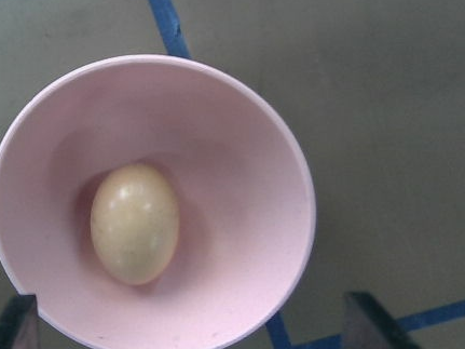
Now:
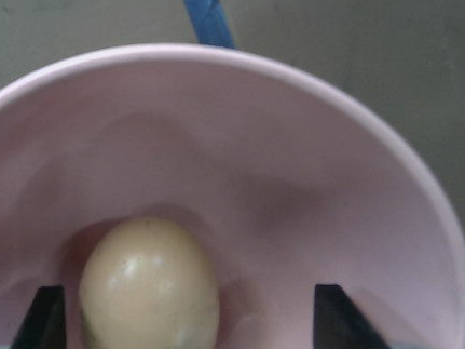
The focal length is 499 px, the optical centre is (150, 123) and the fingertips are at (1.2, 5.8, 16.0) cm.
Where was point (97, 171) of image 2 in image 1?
[104, 138]
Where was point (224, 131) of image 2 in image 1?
[183, 111]
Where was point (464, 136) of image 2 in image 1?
[333, 118]
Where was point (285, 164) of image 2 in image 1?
[219, 132]
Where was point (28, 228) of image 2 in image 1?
[61, 175]
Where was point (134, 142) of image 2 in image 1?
[127, 118]
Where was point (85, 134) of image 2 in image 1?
[98, 113]
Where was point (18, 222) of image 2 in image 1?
[56, 170]
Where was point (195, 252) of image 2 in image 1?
[164, 183]
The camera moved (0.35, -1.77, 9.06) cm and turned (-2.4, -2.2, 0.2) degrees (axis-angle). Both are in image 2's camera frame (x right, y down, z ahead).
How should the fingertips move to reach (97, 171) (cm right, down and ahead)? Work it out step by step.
Same point in image 1: (104, 138)
Lens distortion: small
Without the rotation = (104, 138) rotated by (2.4, 2.2, -0.2) degrees = (123, 117)
Shift in y = 117 − 171 = -54 px
Pixels from centre = 117 − 123 = -6 px
Depth = (focal length × move down − pixels from centre × move ahead) ÷ shift = (499 × (-1.77) − (-6) × 9.06) ÷ (-54) = (-883.23 − (-54.36)) ÷ (-54) = -828.87 ÷ (-54) = 15.3 cm
Right of the camera = (x − centre x) × depth ÷ focal length = (97 − 150) × 15.3 ÷ 499 = -1.6 cm
Down from the camera = (y − centre y) × depth ÷ focal length = (171 − 123) × 15.3 ÷ 499 = 1.5 cm
From the fingertips = (right, down, depth) − fingertips = (-1.6, 1.5, 15.3) − (1.2, 5.8, 16.0) = (-2.8, -4.3, -0.7) cm
Between the fingers? no
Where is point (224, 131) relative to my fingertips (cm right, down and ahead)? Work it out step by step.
Same point in image 1: (183, 111)
Lens distortion: small
Without the rotation = (183, 111) rotated by (2.4, 2.2, -0.2) degrees = (202, 90)
Shift in y = 90 − 131 = -41 px
Pixels from centre = 90 − 123 = -33 px
Depth = (focal length × move down − pixels from centre × move ahead) ÷ shift = (499 × (-1.77) − (-33) × 9.06) ÷ (-41) = (-883.23 − (-298.98)) ÷ (-41) = -584.25 ÷ (-41) = 14.2 cm
Right of the camera = (x − centre x) × depth ÷ focal length = (224 − 150) × 14.2 ÷ 499 = 2.1 cm
Down from the camera = (y − centre y) × depth ÷ focal length = (131 − 123) × 14.2 ÷ 499 = 0.2 cm
From the fingertips = (right, down, depth) − fingertips = (2.1, 0.2, 14.2) − (1.2, 5.8, 16.0) = (0.9, -5.6, -1.8) cm
Between the fingers? no
